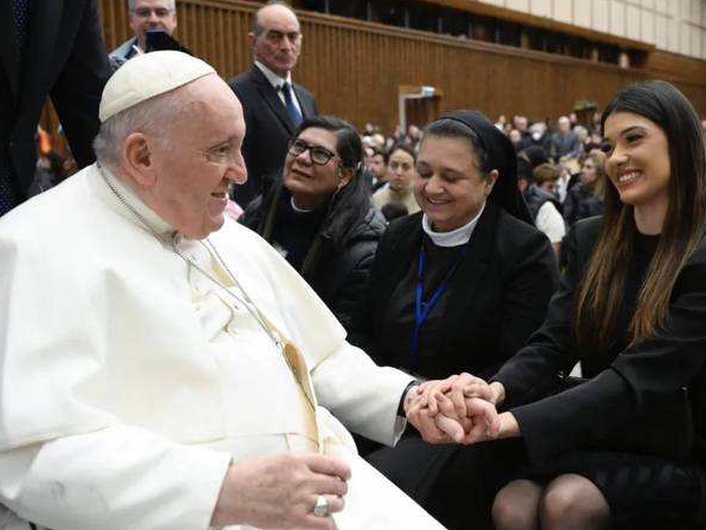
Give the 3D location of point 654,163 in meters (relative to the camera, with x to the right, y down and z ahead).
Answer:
(0.75, -0.25, 2.09)

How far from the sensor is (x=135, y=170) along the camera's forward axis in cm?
145

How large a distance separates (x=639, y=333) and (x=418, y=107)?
51.3 ft

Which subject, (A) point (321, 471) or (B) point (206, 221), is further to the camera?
(B) point (206, 221)

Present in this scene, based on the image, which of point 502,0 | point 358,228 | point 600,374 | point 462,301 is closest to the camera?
point 600,374

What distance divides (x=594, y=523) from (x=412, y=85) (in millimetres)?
15406

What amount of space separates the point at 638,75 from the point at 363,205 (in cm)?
2423

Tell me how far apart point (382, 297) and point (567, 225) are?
536cm

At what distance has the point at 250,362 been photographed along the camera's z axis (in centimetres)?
146

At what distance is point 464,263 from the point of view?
2583mm

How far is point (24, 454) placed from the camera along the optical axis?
4.04ft

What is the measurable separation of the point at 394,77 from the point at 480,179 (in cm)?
1403

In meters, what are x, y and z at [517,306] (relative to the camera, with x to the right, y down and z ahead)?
(0.49, 0.12, 2.52)

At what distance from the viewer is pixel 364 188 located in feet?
10.8

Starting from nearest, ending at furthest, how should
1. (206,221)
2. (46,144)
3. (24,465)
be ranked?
(24,465) < (206,221) < (46,144)

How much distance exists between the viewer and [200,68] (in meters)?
1.46

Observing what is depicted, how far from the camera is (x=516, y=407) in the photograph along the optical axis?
6.74 ft

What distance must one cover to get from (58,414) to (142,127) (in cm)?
50

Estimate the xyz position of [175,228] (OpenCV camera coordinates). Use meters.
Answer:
(-0.31, -0.06, 1.51)

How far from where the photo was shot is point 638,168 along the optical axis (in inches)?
82.7

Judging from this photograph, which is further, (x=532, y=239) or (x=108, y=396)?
(x=532, y=239)

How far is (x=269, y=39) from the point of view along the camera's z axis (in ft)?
14.0

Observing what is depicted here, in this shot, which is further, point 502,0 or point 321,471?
point 502,0
